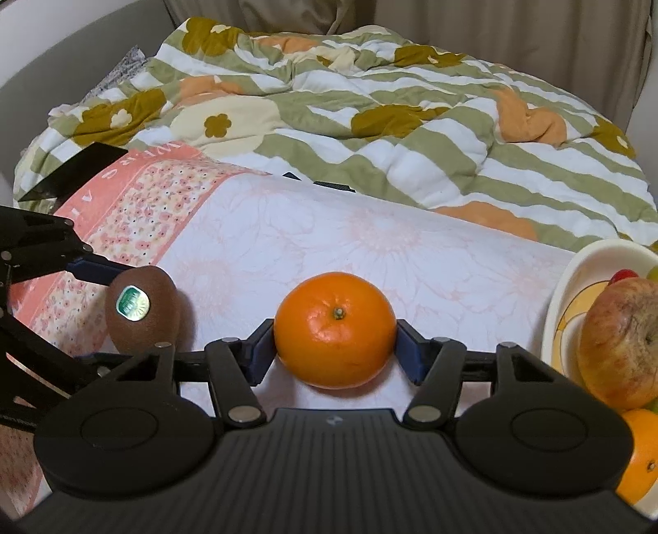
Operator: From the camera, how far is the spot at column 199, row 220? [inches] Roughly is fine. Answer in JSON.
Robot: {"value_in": 9}
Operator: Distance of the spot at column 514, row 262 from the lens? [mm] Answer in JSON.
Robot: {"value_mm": 188}
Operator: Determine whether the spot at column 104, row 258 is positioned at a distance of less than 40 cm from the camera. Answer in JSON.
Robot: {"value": true}
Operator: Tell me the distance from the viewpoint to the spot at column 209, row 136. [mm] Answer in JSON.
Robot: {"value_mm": 613}
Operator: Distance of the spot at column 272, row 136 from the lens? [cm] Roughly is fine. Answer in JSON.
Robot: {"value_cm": 59}
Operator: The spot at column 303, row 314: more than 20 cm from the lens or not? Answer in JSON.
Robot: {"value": false}
